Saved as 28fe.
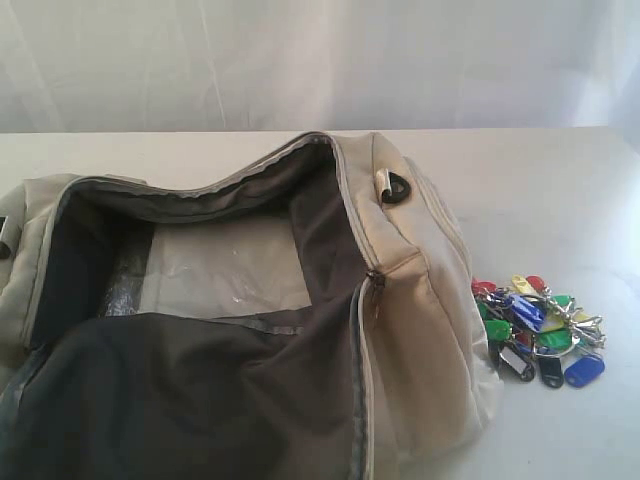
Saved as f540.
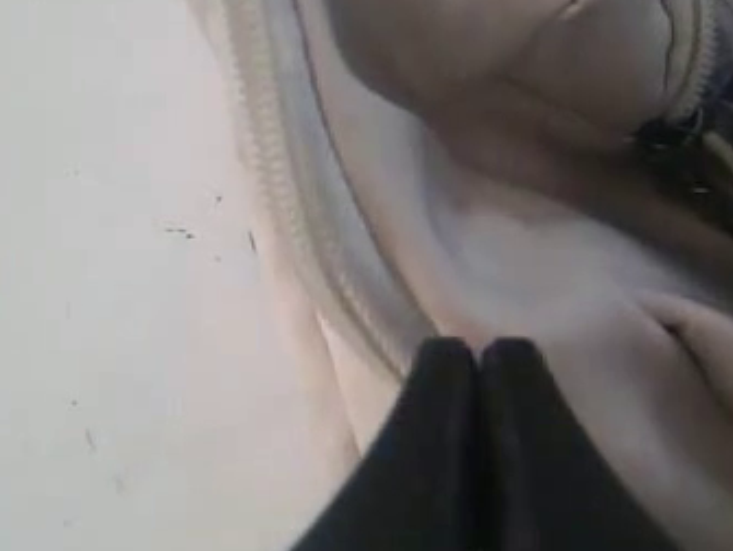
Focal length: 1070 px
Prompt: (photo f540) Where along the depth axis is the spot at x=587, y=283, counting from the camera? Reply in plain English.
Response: The spot at x=587, y=283 sits about 5.9 inches away.

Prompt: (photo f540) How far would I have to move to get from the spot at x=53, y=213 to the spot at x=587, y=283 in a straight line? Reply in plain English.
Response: About 8.6 inches.

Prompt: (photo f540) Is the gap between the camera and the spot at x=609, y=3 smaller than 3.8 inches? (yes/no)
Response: No

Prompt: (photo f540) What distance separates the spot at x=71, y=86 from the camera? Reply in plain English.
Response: The spot at x=71, y=86 sits about 14.7 inches away.

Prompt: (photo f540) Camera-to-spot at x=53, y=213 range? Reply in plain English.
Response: The depth is 13.0 inches.

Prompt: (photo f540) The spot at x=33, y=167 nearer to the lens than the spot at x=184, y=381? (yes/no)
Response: No

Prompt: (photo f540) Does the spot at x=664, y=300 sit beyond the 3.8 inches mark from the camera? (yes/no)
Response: Yes

